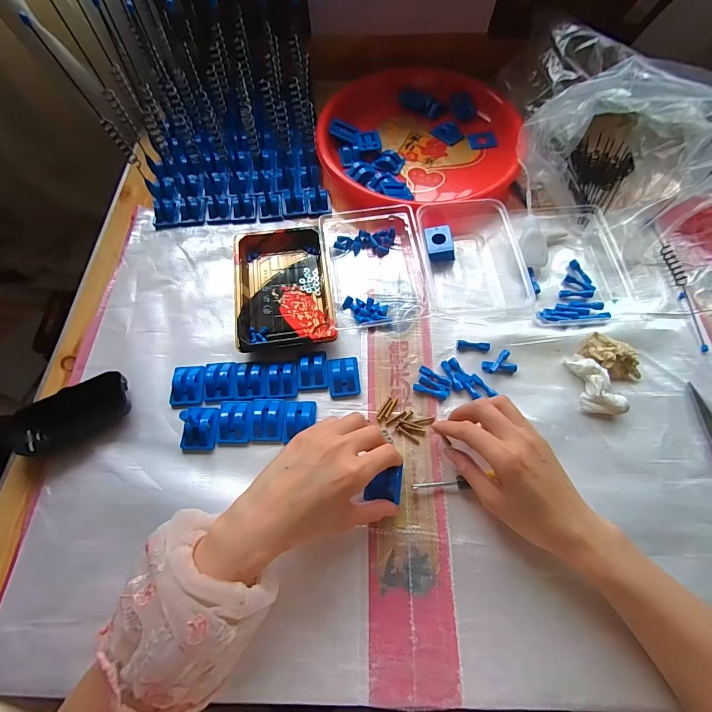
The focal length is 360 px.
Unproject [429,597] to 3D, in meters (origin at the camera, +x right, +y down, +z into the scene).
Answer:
(0.065, 0.212, 0.316)

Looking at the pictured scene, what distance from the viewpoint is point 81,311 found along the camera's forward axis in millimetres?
442

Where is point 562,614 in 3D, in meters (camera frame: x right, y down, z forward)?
(0.179, 0.224, 0.310)

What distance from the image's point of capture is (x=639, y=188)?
493 mm

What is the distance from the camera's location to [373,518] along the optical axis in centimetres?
31.9

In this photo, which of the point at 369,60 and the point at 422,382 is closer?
the point at 422,382

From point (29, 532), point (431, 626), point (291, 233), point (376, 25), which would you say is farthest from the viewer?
point (376, 25)

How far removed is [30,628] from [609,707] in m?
0.488

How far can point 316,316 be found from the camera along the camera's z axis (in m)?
0.433

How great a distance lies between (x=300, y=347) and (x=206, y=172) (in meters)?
0.314

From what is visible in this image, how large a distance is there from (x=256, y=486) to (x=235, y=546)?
1.71 inches

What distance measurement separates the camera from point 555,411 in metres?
0.387

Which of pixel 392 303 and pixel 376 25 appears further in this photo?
pixel 376 25

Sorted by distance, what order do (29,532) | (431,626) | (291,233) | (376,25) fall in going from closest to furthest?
(431,626) < (29,532) < (291,233) < (376,25)

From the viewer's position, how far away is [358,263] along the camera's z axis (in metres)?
0.475

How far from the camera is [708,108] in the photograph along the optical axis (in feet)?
1.362

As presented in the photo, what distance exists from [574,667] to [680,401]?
0.927 feet

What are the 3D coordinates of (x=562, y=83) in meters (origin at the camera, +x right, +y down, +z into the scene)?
(0.275, -0.363, 0.477)

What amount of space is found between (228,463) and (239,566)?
5.04 inches

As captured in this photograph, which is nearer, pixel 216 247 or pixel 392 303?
pixel 392 303

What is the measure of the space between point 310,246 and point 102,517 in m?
0.372

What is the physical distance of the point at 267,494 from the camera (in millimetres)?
279

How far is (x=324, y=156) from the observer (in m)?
0.521
